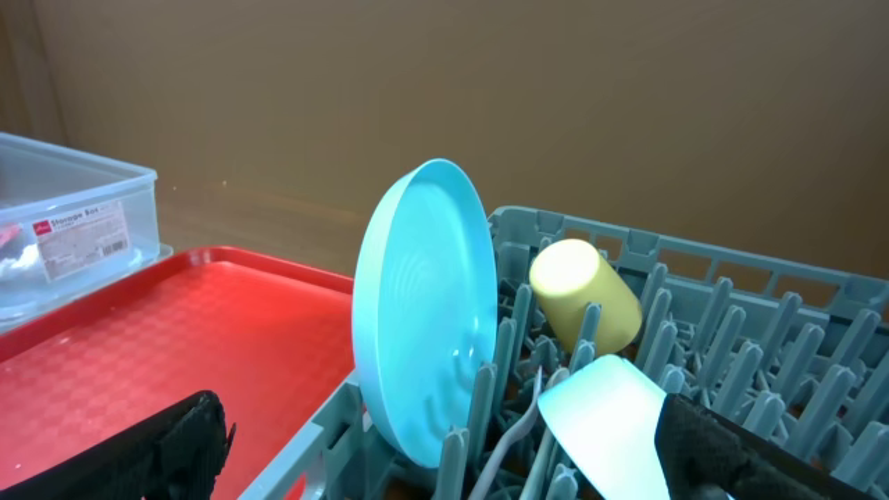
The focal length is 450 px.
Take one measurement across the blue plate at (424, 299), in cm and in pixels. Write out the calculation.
Real size ~ 17.2 cm
Edges: (425, 163), (425, 465)
Size in the image = 465 - 163 = 302 px
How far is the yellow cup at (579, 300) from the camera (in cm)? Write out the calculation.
Real size ~ 6.6 cm
Edges: (548, 322), (619, 275)
Size in the image = sqrt((619 - 548)**2 + (322 - 275)**2) = 85 px
Depth = focal length * real size / size in the image = 450 * 6.6 / 85 = 34.9 cm
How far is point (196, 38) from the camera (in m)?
0.70
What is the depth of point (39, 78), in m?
0.83
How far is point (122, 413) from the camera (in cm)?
31.5
